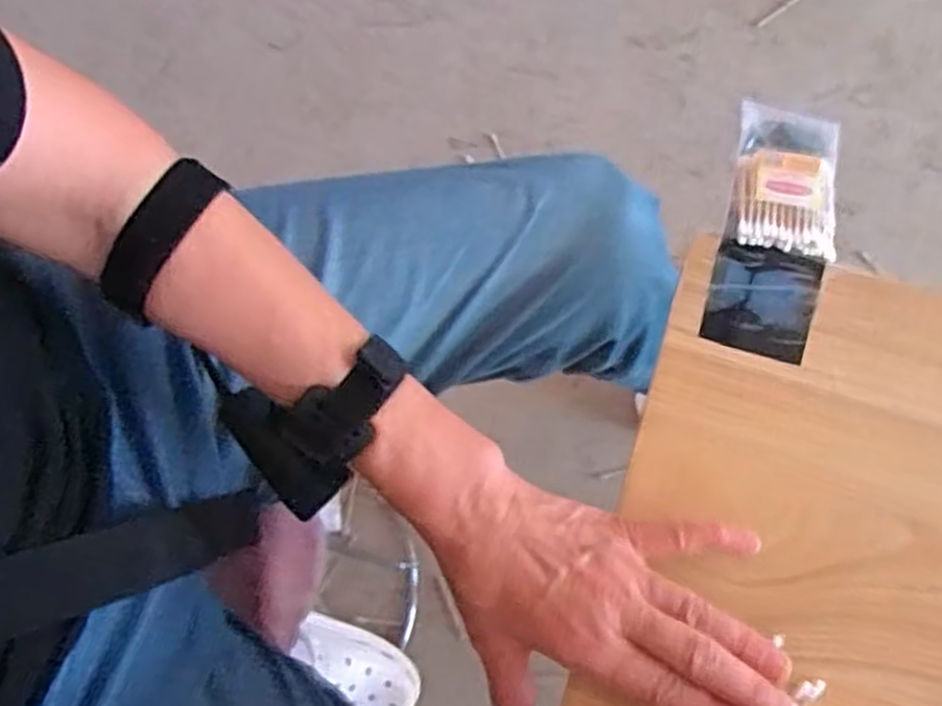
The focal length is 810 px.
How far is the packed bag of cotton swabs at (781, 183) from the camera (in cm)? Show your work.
Edges: (782, 110), (782, 253)
Actual span ≈ 9.0 cm
Span in the image = 253 - 110 = 143 px
Distance from the camera = focal length · actual span / span in the image = 810 · 9.0 / 143 = 51.0 cm
